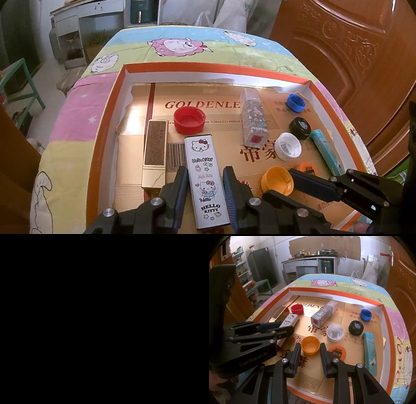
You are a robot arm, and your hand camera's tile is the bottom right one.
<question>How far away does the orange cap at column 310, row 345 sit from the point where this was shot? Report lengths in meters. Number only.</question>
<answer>0.128</answer>
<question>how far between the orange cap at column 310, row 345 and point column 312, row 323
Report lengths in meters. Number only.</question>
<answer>0.046</answer>
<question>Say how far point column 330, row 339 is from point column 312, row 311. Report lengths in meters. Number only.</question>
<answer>0.088</answer>
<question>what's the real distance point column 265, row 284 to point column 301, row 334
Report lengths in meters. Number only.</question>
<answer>2.563</answer>
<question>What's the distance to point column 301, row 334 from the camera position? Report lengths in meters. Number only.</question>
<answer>0.151</answer>
